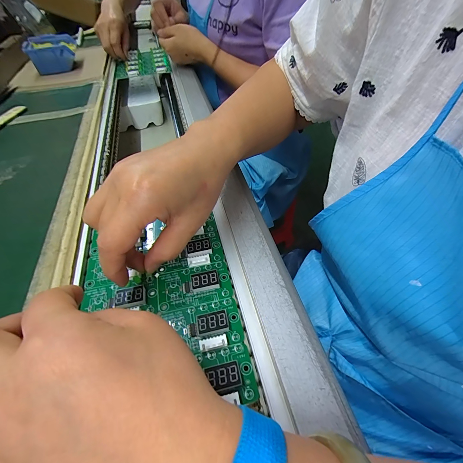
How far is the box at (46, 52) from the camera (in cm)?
57.4
